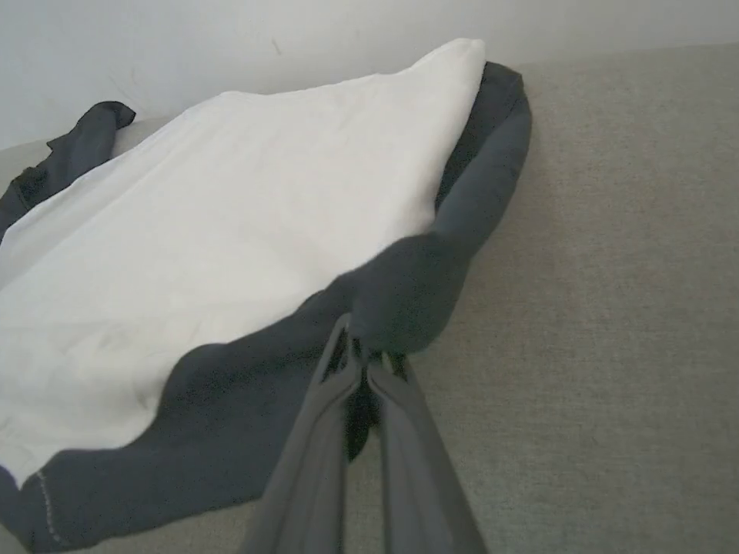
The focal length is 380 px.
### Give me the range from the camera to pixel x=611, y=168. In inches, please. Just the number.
9.5

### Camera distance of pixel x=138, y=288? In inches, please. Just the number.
9.9

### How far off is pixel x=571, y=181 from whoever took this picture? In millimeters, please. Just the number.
240

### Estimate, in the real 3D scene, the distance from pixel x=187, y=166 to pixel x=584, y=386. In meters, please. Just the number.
0.334

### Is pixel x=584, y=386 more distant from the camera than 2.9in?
yep

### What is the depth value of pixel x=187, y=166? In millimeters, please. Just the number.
326

